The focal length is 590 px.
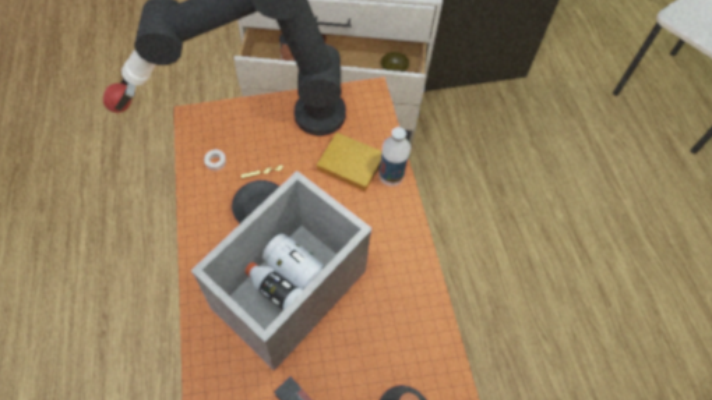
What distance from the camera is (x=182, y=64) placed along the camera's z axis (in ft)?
9.125

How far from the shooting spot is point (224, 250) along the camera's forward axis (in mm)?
1157

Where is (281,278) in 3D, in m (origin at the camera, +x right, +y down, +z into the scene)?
(-0.160, 0.162, 1.246)

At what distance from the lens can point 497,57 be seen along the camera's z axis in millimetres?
2636

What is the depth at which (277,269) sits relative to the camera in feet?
4.181

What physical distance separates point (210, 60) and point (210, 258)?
189.0cm

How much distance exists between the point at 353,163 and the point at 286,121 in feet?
0.761

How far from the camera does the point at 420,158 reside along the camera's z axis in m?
2.575

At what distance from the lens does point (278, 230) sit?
4.354 feet

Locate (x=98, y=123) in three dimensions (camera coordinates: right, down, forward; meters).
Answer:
(-1.191, -0.352, 2.595)

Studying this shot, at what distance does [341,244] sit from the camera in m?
1.328

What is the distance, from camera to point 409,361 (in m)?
1.292
